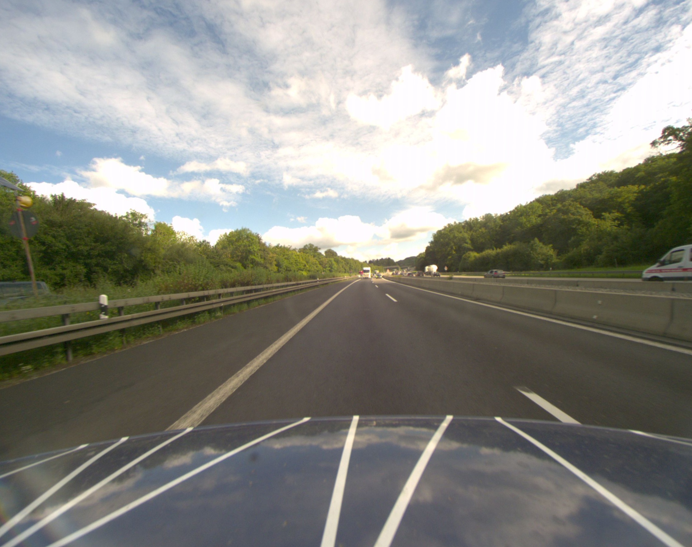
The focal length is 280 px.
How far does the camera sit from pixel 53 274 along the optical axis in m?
23.7

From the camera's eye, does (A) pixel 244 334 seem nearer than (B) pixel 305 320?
Yes

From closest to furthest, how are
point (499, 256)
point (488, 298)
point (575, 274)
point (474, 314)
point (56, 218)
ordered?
1. point (474, 314)
2. point (488, 298)
3. point (56, 218)
4. point (575, 274)
5. point (499, 256)

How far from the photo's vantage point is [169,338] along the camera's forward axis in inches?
335

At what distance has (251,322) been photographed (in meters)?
10.4

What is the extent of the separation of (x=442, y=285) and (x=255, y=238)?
169ft

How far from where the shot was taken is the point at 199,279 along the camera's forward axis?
10830 mm

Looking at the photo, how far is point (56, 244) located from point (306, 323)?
89.5 feet

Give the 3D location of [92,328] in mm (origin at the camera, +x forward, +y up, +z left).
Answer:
(6785, -1317, 5976)

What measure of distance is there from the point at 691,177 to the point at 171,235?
84.3 m

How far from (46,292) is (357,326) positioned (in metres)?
8.39

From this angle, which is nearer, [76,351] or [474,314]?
[76,351]

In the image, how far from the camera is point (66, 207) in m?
26.9

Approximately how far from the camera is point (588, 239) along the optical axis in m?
52.1

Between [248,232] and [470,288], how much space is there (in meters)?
58.3

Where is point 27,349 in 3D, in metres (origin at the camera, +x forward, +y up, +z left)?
(5.15, -1.35, 5.66)

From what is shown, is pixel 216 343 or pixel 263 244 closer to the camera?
pixel 216 343

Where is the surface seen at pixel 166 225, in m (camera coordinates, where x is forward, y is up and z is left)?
(63.00, 10.66, 39.50)

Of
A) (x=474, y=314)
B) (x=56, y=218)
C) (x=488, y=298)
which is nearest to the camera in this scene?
(x=474, y=314)

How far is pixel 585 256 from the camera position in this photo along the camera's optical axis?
4818cm

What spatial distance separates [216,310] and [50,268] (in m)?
23.5

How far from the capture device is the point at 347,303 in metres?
16.0

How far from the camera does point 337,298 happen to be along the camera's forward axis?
19.5 metres
